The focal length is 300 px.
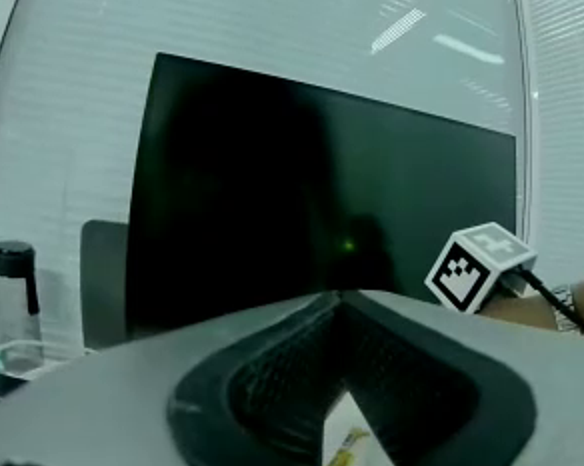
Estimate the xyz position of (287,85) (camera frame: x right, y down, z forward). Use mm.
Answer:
(-9, -177, 335)

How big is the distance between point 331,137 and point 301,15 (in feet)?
1.075

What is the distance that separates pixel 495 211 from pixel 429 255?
6.82 inches

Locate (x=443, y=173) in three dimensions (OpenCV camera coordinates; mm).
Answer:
(239, -87, 436)

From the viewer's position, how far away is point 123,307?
455mm

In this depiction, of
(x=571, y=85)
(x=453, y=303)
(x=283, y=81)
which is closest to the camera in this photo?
(x=453, y=303)

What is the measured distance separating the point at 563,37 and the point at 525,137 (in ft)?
1.107

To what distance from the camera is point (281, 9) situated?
1.561 ft

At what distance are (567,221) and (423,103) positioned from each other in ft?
1.786

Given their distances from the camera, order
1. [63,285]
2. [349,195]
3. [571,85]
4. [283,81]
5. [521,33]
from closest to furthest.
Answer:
[283,81] → [349,195] → [63,285] → [571,85] → [521,33]

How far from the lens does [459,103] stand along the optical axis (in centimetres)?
63.2

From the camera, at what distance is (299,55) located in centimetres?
50.7

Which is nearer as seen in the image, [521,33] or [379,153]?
[379,153]

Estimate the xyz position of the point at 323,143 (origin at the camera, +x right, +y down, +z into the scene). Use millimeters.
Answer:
(38, -112, 364)

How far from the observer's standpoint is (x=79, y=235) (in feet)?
1.575

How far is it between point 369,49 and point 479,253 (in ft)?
1.640

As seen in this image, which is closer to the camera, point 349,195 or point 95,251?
point 349,195

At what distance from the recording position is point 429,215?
0.439m

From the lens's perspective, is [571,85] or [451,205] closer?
[451,205]

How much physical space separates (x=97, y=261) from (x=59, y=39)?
381 millimetres

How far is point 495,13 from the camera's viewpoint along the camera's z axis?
61.1cm

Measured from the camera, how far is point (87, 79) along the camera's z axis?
424mm

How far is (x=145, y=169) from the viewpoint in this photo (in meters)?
0.307
